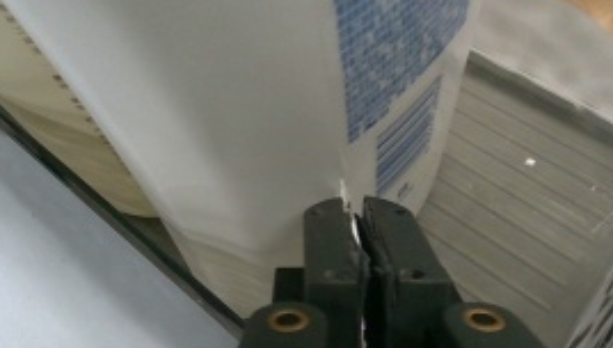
Input: Which sits closer to the camera, pixel <588, 232> or pixel <506, 108>, in this frame?
Output: Pixel <588, 232>
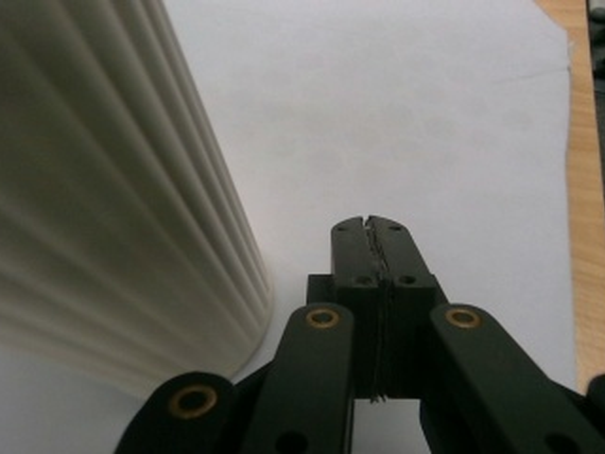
Input: Which sits closer to the camera, pixel <114, 422> or pixel <220, 133>, in this frame?
Output: Pixel <114, 422>
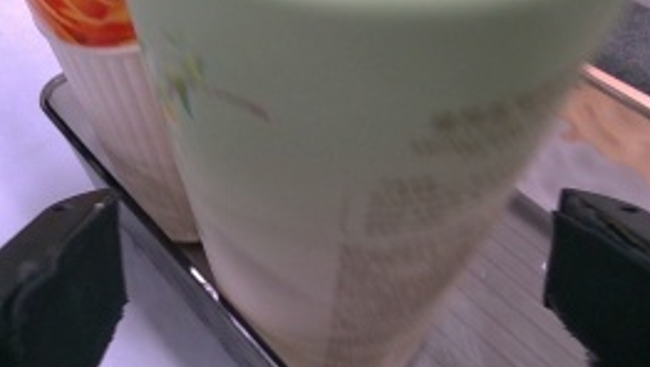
Input: Which sits closer to the camera, pixel <93, 102> or pixel <514, 261>, in this frame?
Output: Pixel <93, 102>
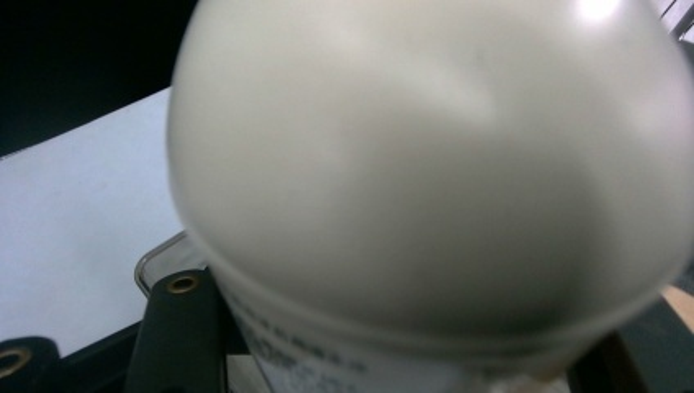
Input: Which sits closer to the camera, pixel <113, 136> or pixel <22, 248>, in this frame?
Output: Pixel <22, 248>
